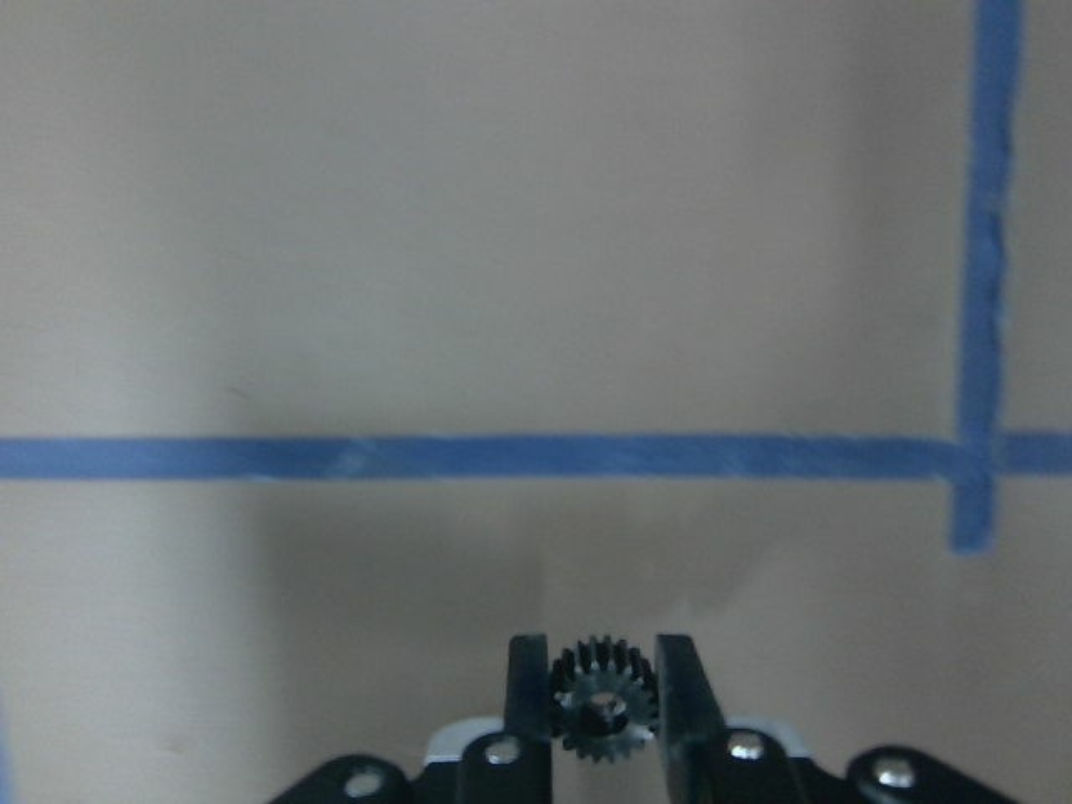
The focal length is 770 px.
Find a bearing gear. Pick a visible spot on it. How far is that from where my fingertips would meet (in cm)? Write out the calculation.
Where the fingertips would meet: at (600, 683), depth ~ 16.0 cm
Bearing gear: at (605, 702), depth ~ 14.7 cm
Forward = object depth - fingertip depth = 14.7 - 16.0 = -1.3 cm
Right of the fingertips ~ 0.0 cm
Down from the fingertips ~ -0.1 cm
Distance = sqrt(forward**2 + right**2 + down**2) = sqrt((-1.3)**2 + 0.0**2 + (-0.1)**2) = 1.3 cm
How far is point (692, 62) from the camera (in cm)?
16.6
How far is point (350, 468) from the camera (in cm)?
18.5
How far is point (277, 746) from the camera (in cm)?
19.9
